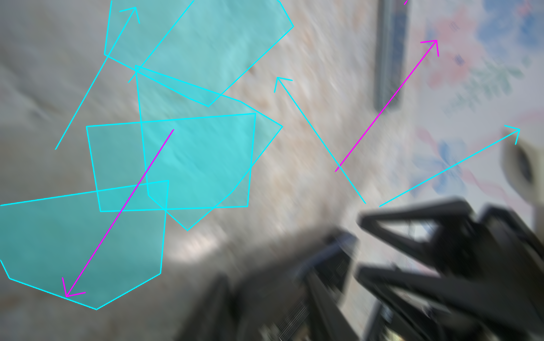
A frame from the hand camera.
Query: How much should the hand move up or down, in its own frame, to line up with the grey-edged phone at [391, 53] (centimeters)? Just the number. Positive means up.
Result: +10.5
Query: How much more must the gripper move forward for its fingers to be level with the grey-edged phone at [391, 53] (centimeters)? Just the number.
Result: 17.7
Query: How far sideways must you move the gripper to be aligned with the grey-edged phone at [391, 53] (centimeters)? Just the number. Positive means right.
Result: +13.9
